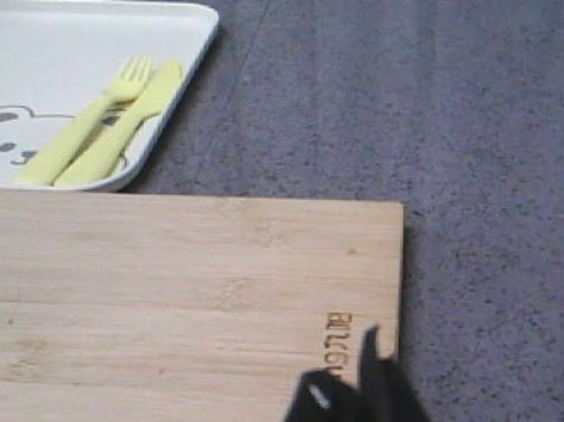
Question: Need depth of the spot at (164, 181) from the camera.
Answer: 18.4 inches.

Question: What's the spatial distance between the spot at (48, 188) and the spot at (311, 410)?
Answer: 14.4 inches.

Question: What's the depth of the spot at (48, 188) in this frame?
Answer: 17.3 inches.

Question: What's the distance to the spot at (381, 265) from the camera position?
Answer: 14.5 inches.

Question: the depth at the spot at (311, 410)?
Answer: 3.9 inches.

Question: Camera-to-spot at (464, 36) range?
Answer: 24.1 inches.

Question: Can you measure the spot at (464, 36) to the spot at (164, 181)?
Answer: 10.6 inches.

